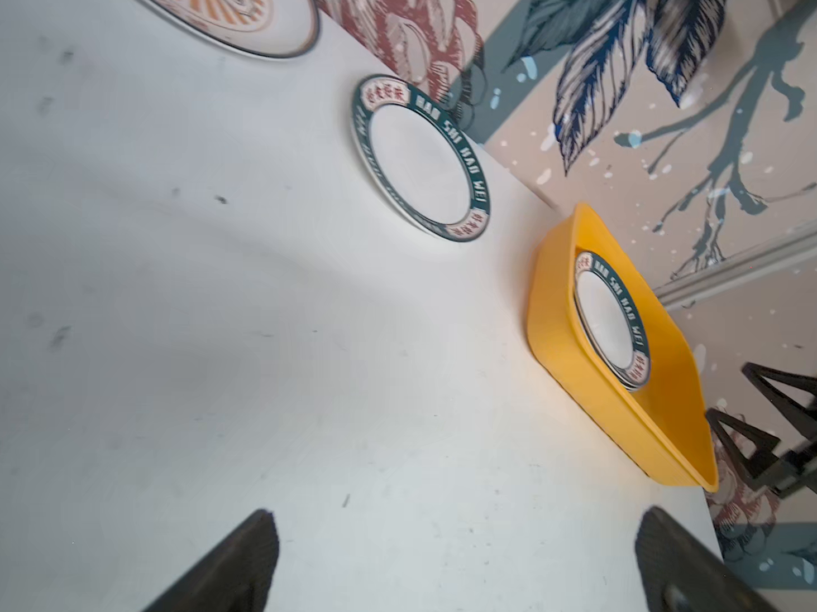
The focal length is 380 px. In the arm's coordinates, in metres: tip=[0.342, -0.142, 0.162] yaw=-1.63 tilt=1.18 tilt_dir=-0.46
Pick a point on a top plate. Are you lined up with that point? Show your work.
Top plate: pixel (232, 14)
Going straight down, the gripper lands at: (243, 548)
Gap right in the picture: about -0.103 m
Gap up in the picture: about 0.326 m
Picture right, in the arm's axes = (cos(yaw), sin(yaw)) = (cos(-1.63), sin(-1.63)) = (-0.059, -0.998)
Picture up, in the arm's axes = (-sin(yaw), cos(yaw)) = (0.998, -0.059)
Move = gap right * picture right + gap up * picture up = -0.103 * (-0.059, -0.998) + 0.326 * (0.998, -0.059) = (0.331, 0.084) m
New position = tip + move = (0.342, -0.142) + (0.331, 0.084) = (0.673, -0.058) m
Length of the move = sqrt(0.331^2 + 0.084^2) = 0.341 m
Lined up (within 0.02 m)? 0.341 >= 0.02, so no
